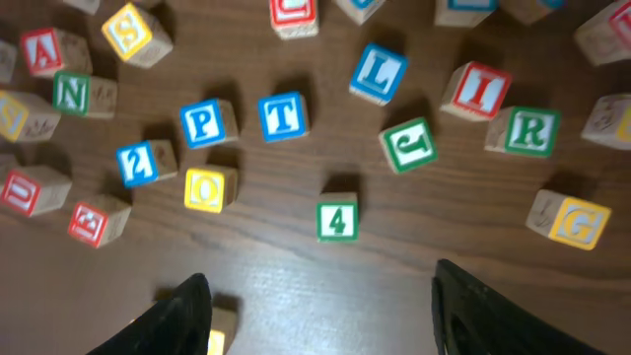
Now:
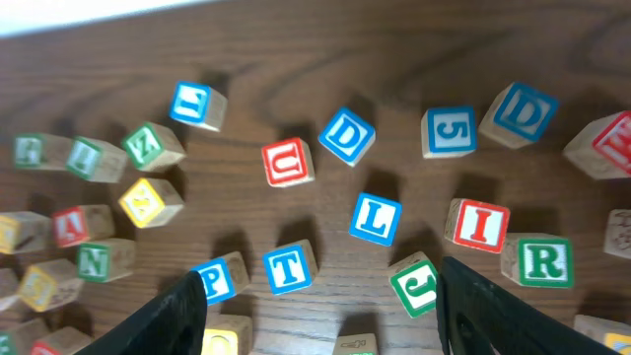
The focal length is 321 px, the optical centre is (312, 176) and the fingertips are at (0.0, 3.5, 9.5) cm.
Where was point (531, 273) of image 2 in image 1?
[516, 141]
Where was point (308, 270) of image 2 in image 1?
[302, 120]
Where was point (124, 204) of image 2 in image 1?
[107, 31]
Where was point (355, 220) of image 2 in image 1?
[357, 73]
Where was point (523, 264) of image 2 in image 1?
[510, 132]
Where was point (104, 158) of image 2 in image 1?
out of view
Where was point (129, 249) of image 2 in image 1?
[111, 89]
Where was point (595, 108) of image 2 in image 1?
out of view
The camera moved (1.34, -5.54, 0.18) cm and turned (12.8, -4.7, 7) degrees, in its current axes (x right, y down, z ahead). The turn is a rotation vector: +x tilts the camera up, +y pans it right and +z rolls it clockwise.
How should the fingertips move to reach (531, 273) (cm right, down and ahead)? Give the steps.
Match in image 1: (516, 141)
Lens distortion: small
Corrected for the turn = (516, 141) rotated by (-12.8, 4.7, -7) degrees = (551, 185)
Disparity in y = 185 − 273 = -88 px
Pixels from centre = 185 − 176 = 9 px
Depth = (focal length × move down − pixels from centre × move ahead) / disparity = (321 × (-5.54) − 9 × 0.18) / (-88) = (-1778.34 − 1.62) / (-88) = -1779.96 / (-88) = 20.2 cm
Right of the camera ≈ 14.0 cm
Down from the camera ≈ 6.2 cm
Offset = (right, down, depth) − fingertips = (14.0, 6.2, 20.2) − (0.0, 3.5, 9.5) = (14.0, 2.7, 10.7) cm
Would the fingertips close on that exact spot? no
